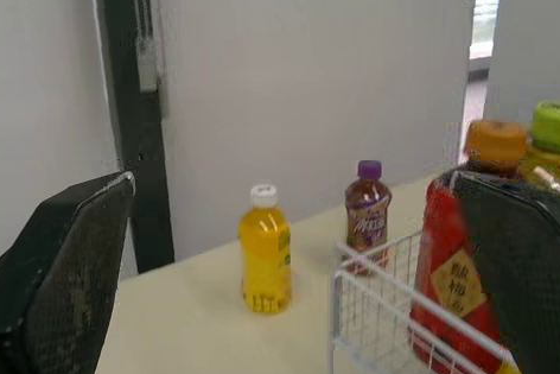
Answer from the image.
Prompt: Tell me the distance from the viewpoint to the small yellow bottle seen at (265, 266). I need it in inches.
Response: 20.6 inches

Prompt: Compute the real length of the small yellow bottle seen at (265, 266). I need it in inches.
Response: 6.1 inches

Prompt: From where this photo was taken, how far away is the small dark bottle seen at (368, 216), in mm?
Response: 580 millimeters

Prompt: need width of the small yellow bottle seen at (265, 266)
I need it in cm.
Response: 5.4 centimeters

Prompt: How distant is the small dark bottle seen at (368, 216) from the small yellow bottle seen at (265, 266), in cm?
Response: 14.9 centimeters

